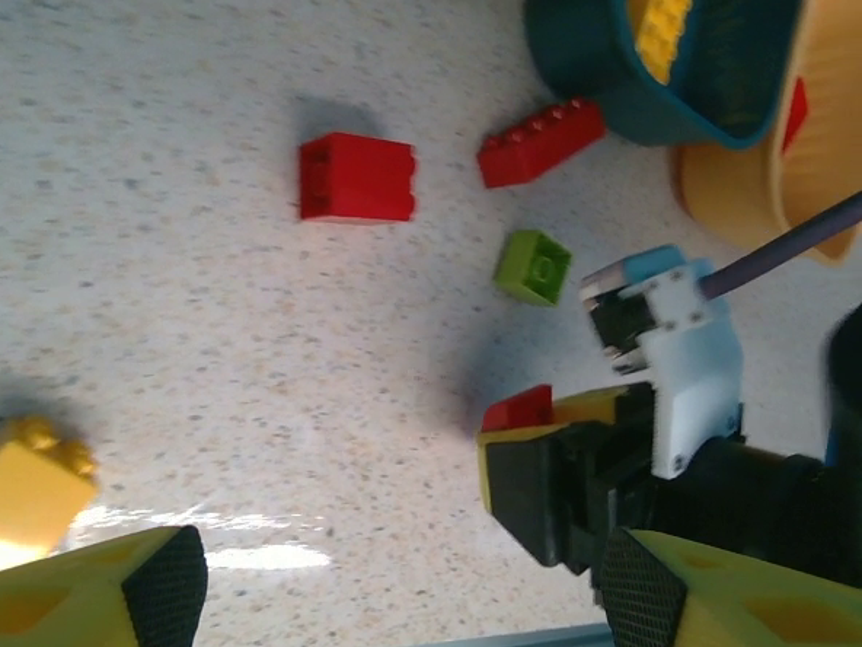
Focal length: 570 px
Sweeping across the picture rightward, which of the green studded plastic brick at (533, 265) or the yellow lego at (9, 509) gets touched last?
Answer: the green studded plastic brick
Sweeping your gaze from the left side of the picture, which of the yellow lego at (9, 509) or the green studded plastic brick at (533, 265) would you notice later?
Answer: the green studded plastic brick
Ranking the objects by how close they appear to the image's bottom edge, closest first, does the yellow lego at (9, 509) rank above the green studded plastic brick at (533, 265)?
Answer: yes
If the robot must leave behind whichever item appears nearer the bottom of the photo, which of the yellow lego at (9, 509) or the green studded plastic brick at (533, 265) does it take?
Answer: the green studded plastic brick
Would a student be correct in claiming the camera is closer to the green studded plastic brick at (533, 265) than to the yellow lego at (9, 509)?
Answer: no
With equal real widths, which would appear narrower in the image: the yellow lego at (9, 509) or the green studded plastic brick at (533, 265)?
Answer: the green studded plastic brick
